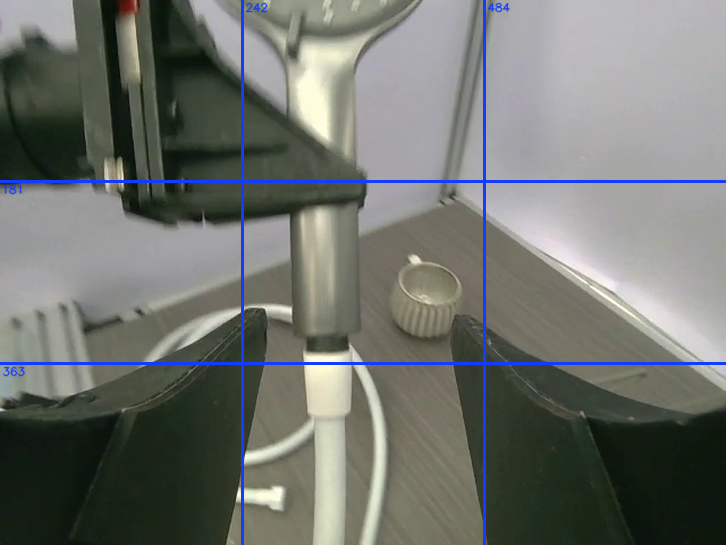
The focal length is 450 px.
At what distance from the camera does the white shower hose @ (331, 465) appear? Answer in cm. about 19.7 centimeters
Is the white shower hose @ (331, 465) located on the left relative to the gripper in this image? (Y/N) Y
